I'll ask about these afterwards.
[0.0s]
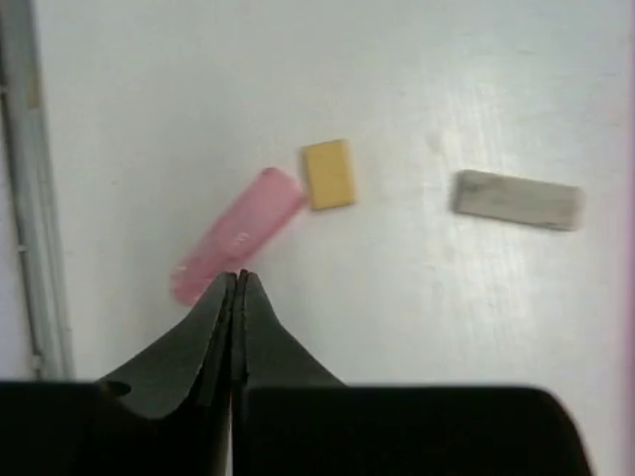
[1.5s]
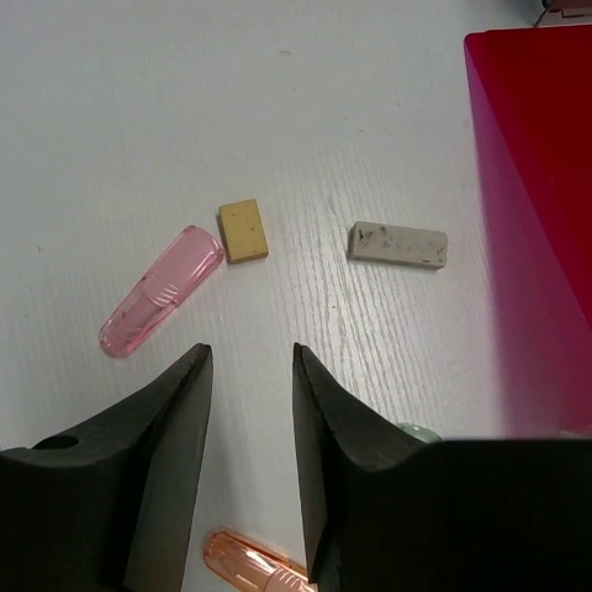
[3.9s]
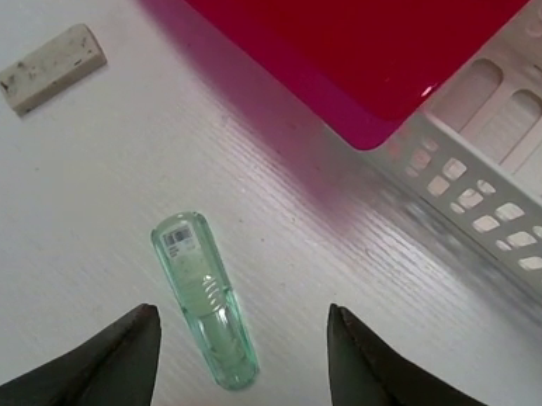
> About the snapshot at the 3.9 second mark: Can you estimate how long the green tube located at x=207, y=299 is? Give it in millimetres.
about 87 millimetres
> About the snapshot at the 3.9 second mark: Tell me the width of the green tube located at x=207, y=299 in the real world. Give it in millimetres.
about 26 millimetres
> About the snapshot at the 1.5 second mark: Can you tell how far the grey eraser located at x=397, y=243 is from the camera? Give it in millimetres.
about 276 millimetres
